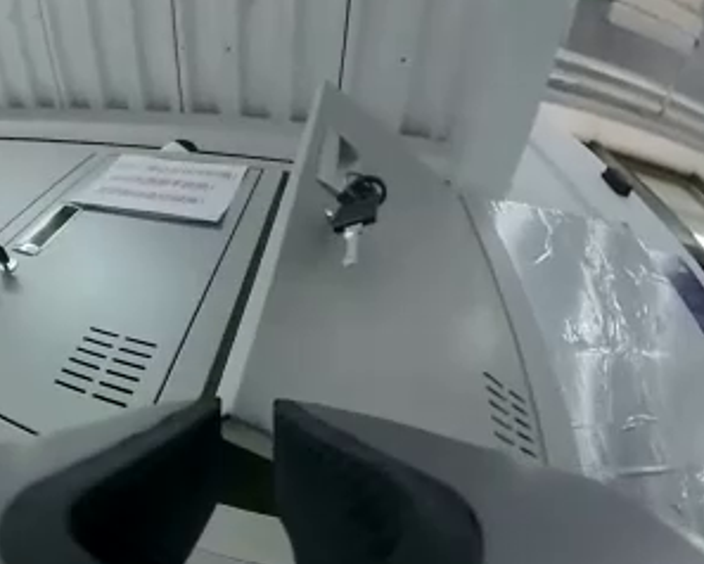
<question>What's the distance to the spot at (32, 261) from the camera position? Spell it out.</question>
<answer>twenty-eight centimetres</answer>
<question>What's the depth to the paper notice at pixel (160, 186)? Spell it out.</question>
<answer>forty-one centimetres</answer>
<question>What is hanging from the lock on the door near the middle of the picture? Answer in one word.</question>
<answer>Keys</answer>
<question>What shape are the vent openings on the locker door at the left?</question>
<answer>They are thin, narrow slots arranged in two columns.</answer>
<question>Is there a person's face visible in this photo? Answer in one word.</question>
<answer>No</answer>
